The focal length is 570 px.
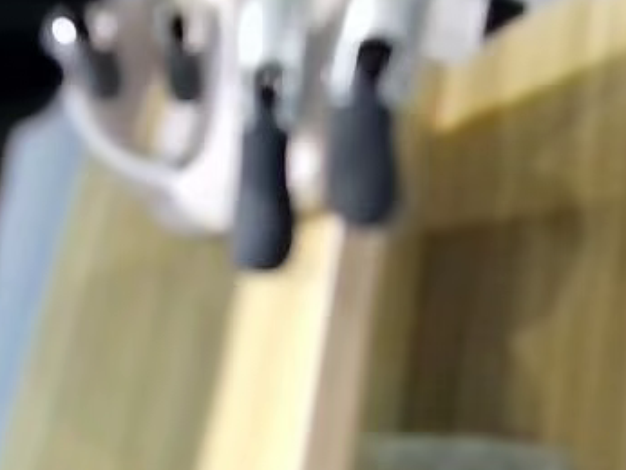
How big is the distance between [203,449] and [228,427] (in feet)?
0.069

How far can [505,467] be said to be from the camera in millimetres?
348

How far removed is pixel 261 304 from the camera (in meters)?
0.227

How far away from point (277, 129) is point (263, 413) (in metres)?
0.119

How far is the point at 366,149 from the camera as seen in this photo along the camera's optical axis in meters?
0.106

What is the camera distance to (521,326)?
377 mm

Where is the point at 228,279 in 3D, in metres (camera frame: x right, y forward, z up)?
(-0.039, 0.259, -0.020)

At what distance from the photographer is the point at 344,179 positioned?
4.18 inches

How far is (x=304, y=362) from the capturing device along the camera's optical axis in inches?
7.55

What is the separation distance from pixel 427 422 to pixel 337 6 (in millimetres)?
356

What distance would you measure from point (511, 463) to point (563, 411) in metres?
0.042

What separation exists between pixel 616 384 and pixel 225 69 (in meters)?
0.260

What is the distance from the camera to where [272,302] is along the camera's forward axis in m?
0.220

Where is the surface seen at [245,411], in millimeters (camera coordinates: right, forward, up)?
(-26, 216, -66)

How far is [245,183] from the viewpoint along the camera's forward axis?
139mm

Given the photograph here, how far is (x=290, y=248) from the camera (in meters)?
0.140

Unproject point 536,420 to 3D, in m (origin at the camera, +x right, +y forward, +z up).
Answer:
(0.123, 0.350, -0.103)

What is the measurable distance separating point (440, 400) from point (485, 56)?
10.83 inches
